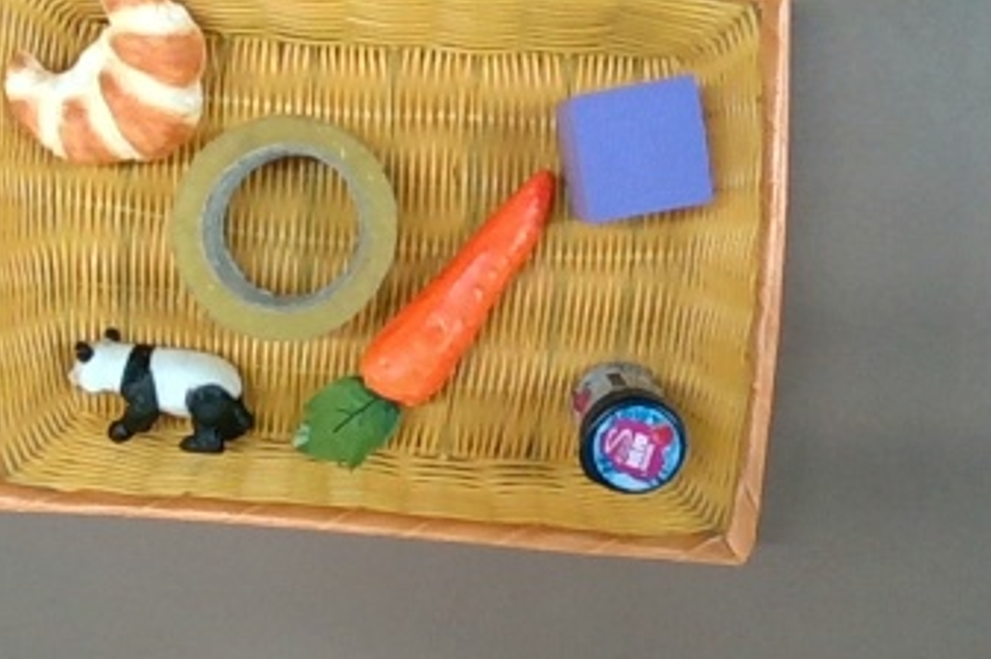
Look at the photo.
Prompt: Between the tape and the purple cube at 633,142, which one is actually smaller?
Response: The purple cube.

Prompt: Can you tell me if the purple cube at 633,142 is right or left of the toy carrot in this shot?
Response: Right.

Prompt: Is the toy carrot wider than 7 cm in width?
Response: No.

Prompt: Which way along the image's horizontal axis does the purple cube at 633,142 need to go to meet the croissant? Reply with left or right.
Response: Left.

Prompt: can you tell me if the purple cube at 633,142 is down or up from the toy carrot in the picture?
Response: Up.

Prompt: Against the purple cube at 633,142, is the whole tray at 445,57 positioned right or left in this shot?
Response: Left.

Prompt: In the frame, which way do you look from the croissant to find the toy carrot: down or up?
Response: Down.

